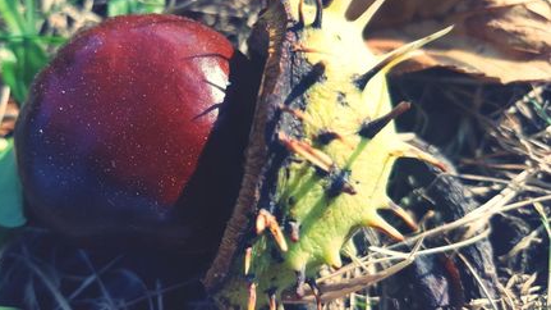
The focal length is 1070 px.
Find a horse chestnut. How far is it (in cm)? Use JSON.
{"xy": [138, 133], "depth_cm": 13.5}
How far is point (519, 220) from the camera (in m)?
0.16
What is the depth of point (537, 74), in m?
0.16
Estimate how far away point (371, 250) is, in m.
0.15
